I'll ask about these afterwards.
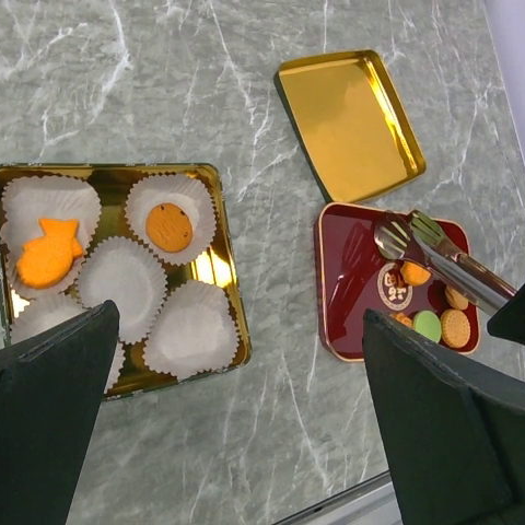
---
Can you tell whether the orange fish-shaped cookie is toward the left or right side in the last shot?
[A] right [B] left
B
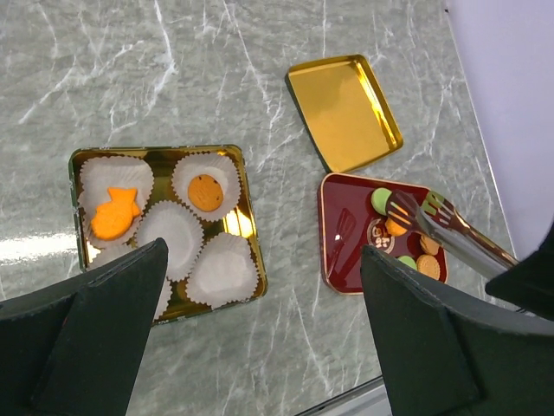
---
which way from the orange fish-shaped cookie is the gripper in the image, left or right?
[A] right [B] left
A
